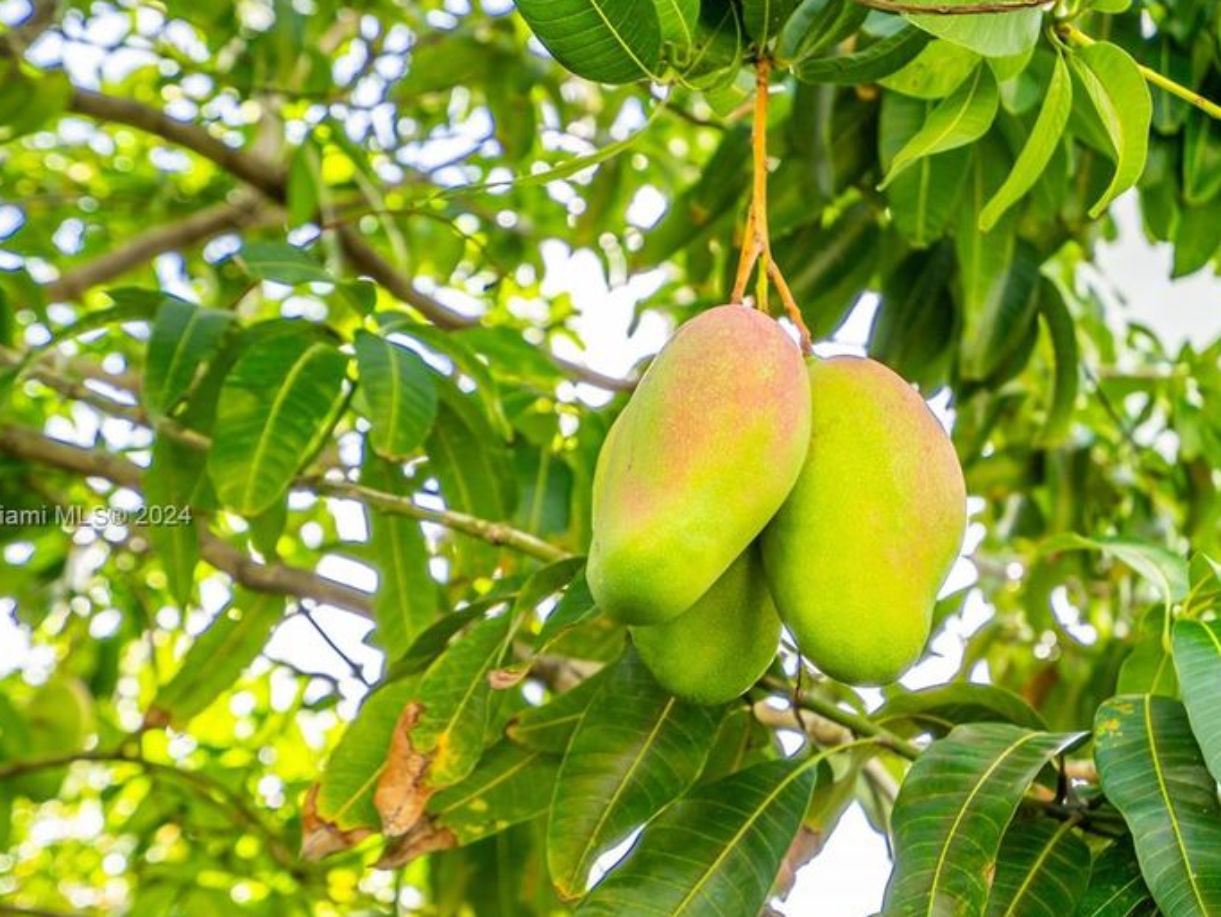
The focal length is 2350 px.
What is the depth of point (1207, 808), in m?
0.920
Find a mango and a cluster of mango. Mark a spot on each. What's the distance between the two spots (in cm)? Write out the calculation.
Mango: pixel (869, 523), depth ≈ 84.8 cm
Cluster of mango: pixel (770, 513), depth ≈ 83.7 cm
Gap across the image ≈ 3.5 cm
Depth gap = 84.8 - 83.7 = 1.1 cm
Total distance = sqrt(gap across the image^2 + depth gap^2) = sqrt(3.5^2 + 1.1^2) = 3.7 cm
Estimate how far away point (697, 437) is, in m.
0.828
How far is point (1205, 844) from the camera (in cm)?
90.2
